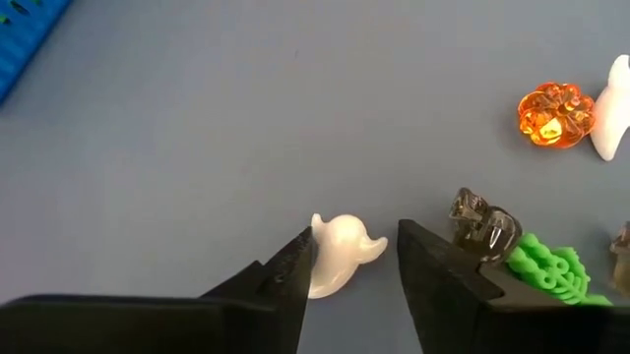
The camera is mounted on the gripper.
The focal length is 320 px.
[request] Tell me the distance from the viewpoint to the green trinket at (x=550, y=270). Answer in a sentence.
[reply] Seen from the camera, the green trinket at (x=550, y=270) lies at a depth of 0.09 m.
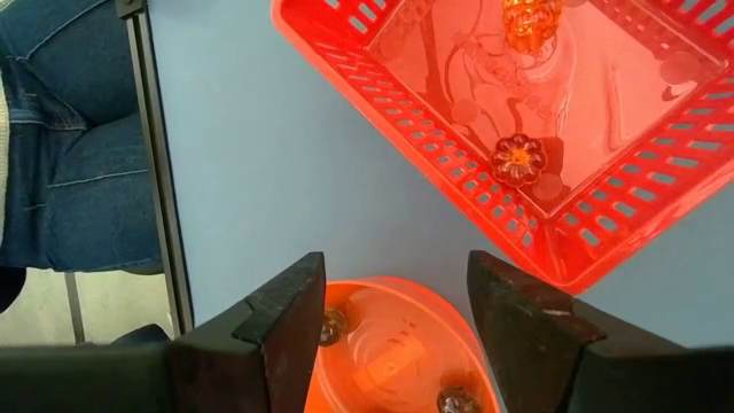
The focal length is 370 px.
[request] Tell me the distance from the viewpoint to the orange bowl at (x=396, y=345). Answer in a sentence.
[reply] Seen from the camera, the orange bowl at (x=396, y=345) lies at a depth of 0.20 m.
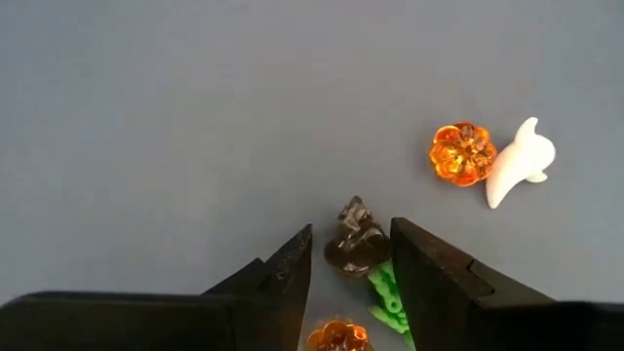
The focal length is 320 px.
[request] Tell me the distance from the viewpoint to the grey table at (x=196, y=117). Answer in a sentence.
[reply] Seen from the camera, the grey table at (x=196, y=117) lies at a depth of 0.11 m.
